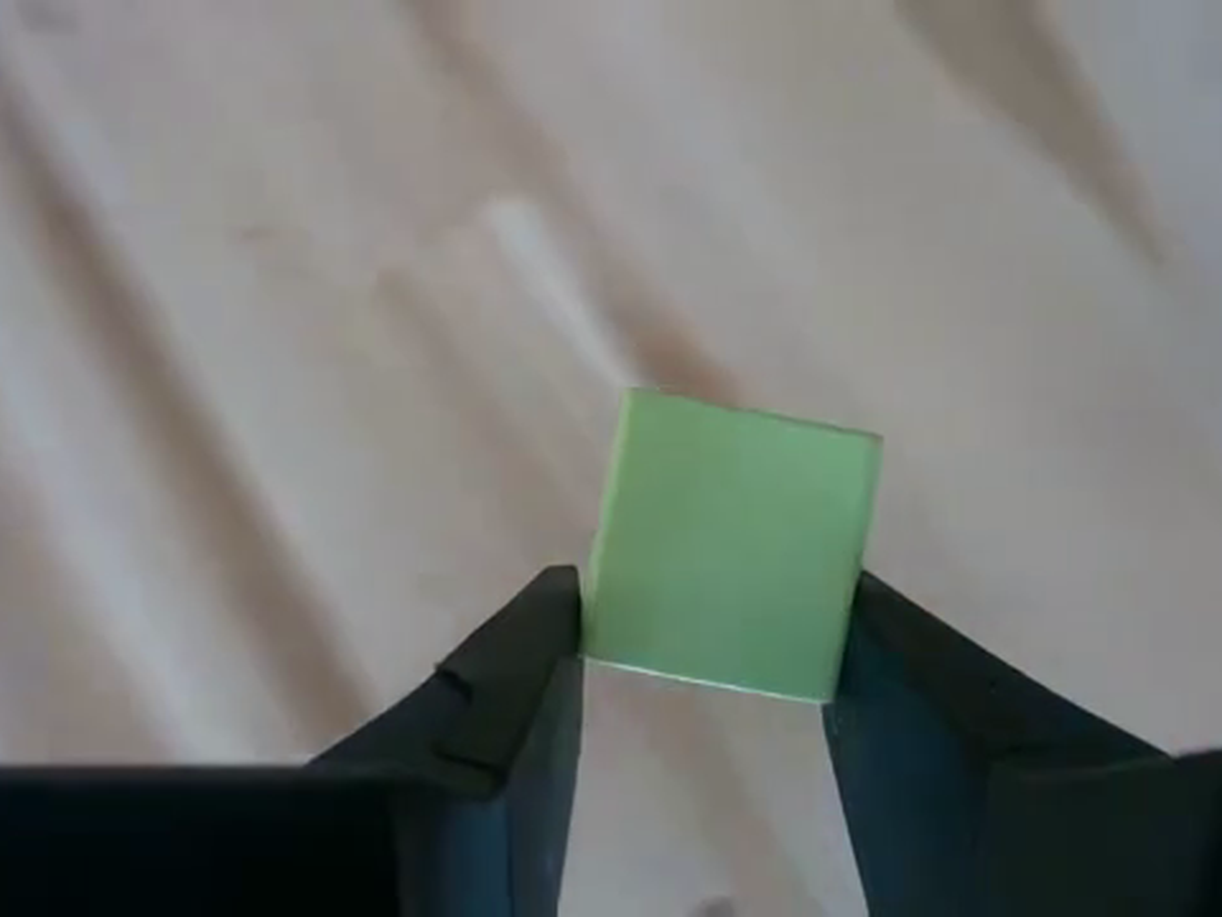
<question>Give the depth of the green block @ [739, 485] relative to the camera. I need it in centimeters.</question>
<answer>That's 9.1 cm.</answer>
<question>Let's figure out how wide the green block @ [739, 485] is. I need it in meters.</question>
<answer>It measures about 0.029 m.</answer>
